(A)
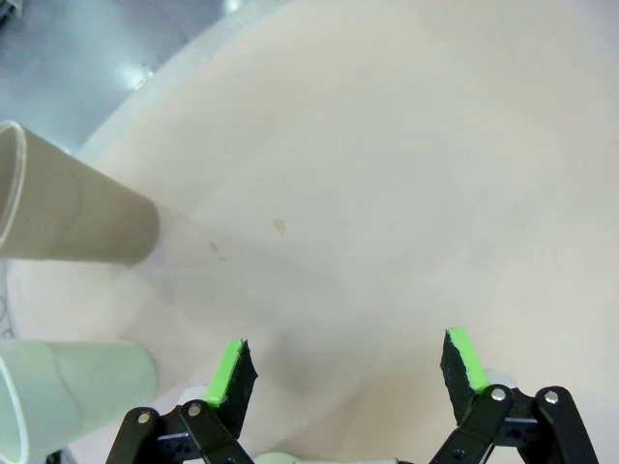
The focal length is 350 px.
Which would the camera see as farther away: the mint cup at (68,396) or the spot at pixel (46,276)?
The spot at pixel (46,276), by depth.
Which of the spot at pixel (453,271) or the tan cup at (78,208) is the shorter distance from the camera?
The nearer one is the tan cup at (78,208).
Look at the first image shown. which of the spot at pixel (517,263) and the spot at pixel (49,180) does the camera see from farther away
Probably the spot at pixel (517,263).
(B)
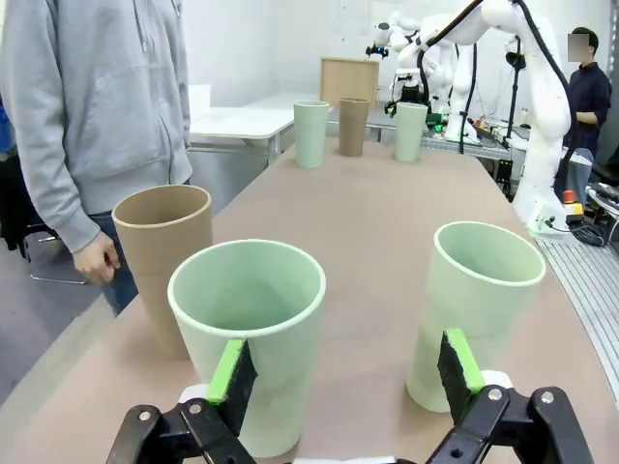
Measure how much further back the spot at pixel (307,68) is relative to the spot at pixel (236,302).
318.3 centimetres farther.
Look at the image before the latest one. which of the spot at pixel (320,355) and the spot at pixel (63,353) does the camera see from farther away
I'd go with the spot at pixel (320,355).
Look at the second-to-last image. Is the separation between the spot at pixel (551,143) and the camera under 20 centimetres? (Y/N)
N
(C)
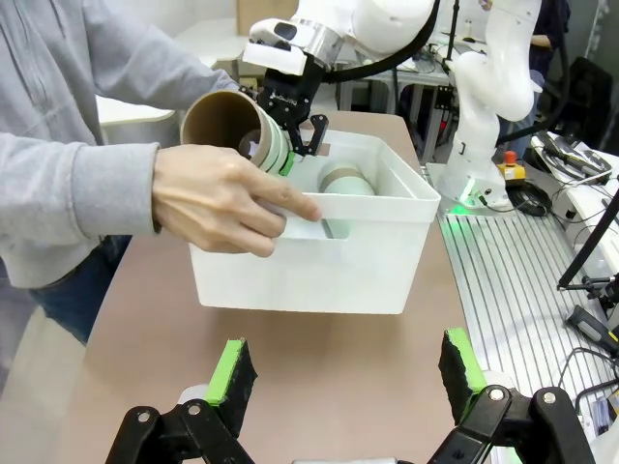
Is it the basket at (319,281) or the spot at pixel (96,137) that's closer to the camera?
The basket at (319,281), it seems.
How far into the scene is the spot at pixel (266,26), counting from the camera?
Estimated at 39.8 centimetres.
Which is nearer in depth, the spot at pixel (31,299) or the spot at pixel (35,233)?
The spot at pixel (35,233), by the look of it.
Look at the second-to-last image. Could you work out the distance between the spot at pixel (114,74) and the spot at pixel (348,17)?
Estimated: 333.4 centimetres.
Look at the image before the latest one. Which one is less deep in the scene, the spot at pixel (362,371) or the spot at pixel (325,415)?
Closer: the spot at pixel (325,415)
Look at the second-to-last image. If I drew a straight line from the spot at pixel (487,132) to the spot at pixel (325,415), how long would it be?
About 244.3 centimetres.
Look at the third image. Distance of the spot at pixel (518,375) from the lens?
58.2 centimetres, roughly.
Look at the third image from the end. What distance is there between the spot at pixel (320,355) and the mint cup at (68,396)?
~18.5 centimetres
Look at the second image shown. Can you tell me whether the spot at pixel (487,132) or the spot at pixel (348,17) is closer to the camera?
The spot at pixel (487,132) is nearer the lens.
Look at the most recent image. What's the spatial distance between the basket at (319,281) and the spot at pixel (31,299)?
Roughly 195.4 centimetres.
